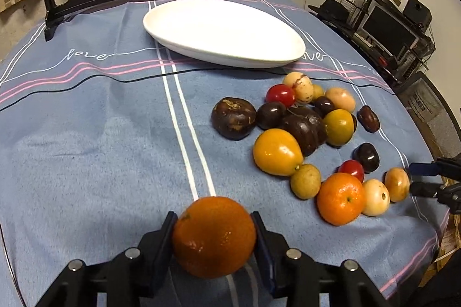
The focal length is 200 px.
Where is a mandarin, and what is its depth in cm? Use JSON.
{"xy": [214, 237], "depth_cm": 8.7}
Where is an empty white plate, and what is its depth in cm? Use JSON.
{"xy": [222, 35], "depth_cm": 27.0}
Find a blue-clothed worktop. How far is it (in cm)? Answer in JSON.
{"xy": [83, 141], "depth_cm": 15.1}
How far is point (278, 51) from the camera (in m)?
0.271
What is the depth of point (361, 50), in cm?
74.9
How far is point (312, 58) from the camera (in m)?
0.291
